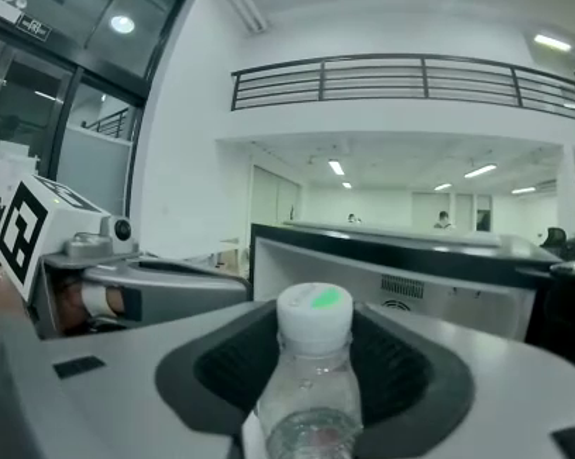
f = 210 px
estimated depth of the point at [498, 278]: 111 mm
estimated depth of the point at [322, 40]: 2659 mm
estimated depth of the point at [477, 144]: 2439 mm
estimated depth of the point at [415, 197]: 6263 mm
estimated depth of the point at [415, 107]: 2125 mm
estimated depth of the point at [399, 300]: 374 mm
